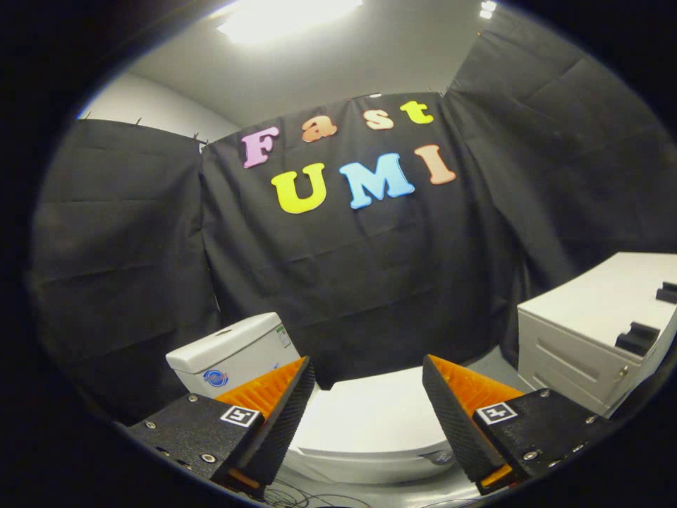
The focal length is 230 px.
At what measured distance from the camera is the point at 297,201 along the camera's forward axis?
4.069 ft

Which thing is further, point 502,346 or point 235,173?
point 235,173

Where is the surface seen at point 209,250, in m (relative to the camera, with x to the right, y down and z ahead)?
(-0.771, -0.034, 1.227)

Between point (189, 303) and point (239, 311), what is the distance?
0.977 ft

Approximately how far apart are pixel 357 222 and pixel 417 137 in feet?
2.44

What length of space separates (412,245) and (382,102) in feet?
3.94

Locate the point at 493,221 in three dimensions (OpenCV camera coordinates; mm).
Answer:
(822, -212, 1033)

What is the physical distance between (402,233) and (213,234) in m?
1.09

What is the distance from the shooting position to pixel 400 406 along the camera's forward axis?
40.1cm

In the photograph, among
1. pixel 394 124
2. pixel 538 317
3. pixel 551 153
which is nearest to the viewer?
pixel 538 317

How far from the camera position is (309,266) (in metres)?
1.19

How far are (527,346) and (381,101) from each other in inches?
69.40

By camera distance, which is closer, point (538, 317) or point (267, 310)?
point (538, 317)

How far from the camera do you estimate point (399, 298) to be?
1114 millimetres

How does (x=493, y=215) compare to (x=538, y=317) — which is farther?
(x=493, y=215)

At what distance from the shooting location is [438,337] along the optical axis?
1.07m

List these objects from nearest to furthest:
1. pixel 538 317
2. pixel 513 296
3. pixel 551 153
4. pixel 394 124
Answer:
pixel 538 317 < pixel 551 153 < pixel 513 296 < pixel 394 124

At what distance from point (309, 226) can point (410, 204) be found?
1.812 ft

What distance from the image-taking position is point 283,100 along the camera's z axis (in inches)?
104.91

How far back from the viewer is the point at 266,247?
1.23 metres

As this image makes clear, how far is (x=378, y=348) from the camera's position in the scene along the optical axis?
3.629ft

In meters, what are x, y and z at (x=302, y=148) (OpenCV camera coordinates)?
(-0.243, -0.748, 1.293)

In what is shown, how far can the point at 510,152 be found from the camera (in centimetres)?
80.8
